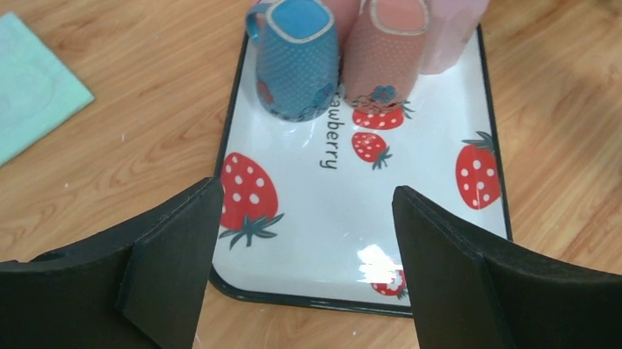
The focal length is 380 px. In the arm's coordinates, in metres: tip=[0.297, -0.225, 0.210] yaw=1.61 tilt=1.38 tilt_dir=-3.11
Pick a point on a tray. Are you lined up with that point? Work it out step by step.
Tray: pixel (308, 256)
Going straight down, the gripper lands at: (298, 274)
Offset right in the picture ≈ 0.009 m
Offset up in the picture ≈ 0.016 m
Picture right, in the arm's axes = (cos(yaw), sin(yaw)) = (cos(1.61), sin(1.61)) = (-0.039, 0.999)
Picture up, in the arm's axes = (-sin(yaw), cos(yaw)) = (-0.999, -0.039)
Move = offset right * picture right + offset up * picture up = 0.009 * (-0.039, 0.999) + 0.016 * (-0.999, -0.039) = (-0.016, 0.008) m
Target = tip + move = (0.297, -0.225) + (-0.016, 0.008) = (0.281, -0.217) m
Length of the move = sqrt((-0.016)^2 + 0.008^2) = 0.018 m
Lined up (within 0.02 m)? 0.018 < 0.02, so yes
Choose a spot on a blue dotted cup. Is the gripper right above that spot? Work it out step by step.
Blue dotted cup: pixel (295, 37)
Going straight down, the gripper lands at: (298, 274)
Offset right in the picture ≈ -0.009 m
Offset up in the picture ≈ 0.160 m
Picture right, in the arm's axes = (cos(yaw), sin(yaw)) = (cos(1.61), sin(1.61)) = (-0.039, 0.999)
Picture up, in the arm's axes = (-sin(yaw), cos(yaw)) = (-0.999, -0.039)
Move = offset right * picture right + offset up * picture up = -0.009 * (-0.039, 0.999) + 0.160 * (-0.999, -0.039) = (-0.159, -0.015) m
Target = tip + move = (0.297, -0.225) + (-0.159, -0.015) = (0.138, -0.240) m
Length of the move = sqrt((-0.159)^2 + (-0.015)^2) = 0.160 m
Lined up (within 0.02 m)? 0.160 >= 0.02, so no
